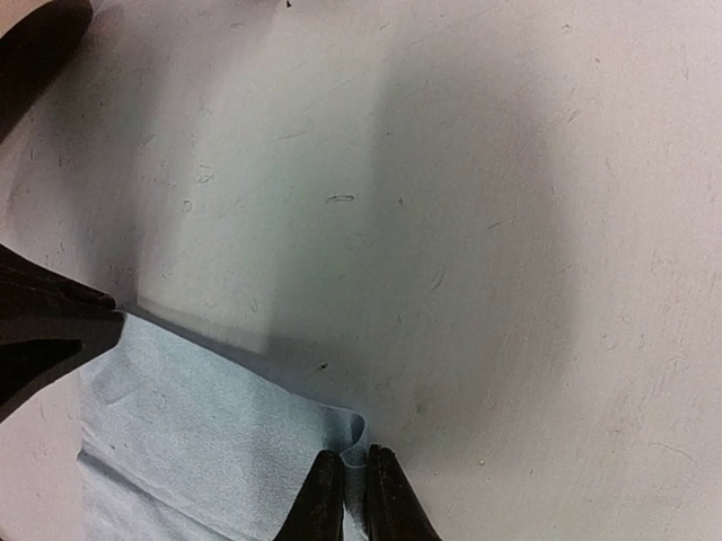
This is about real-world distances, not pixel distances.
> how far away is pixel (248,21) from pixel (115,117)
roughly 6.0 centimetres
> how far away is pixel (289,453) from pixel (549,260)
roughly 8.6 centimetres
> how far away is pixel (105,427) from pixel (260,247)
roughly 9.3 centimetres
